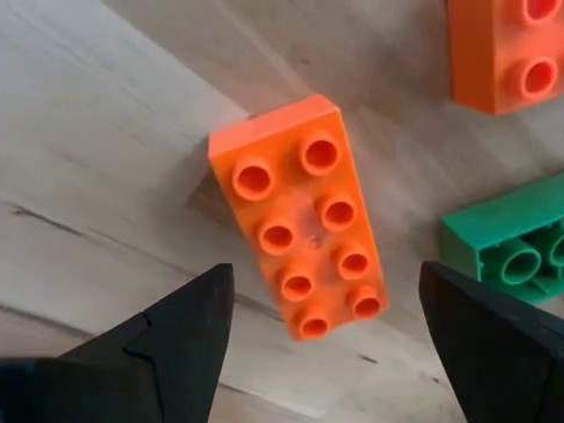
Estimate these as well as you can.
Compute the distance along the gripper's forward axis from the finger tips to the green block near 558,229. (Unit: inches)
That'd be 0.3 in.
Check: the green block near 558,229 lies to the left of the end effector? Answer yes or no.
no
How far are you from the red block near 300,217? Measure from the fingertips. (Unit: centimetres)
roughly 2.6 cm
